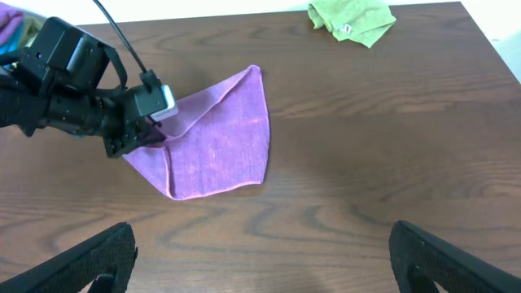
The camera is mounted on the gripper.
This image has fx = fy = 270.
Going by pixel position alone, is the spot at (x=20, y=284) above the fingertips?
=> no
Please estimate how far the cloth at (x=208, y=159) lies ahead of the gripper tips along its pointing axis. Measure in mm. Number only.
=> 358
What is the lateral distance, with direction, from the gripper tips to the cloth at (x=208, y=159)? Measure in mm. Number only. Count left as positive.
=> 93
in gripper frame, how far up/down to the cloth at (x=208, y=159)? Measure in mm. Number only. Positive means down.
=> 155
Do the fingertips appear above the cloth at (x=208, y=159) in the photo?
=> no
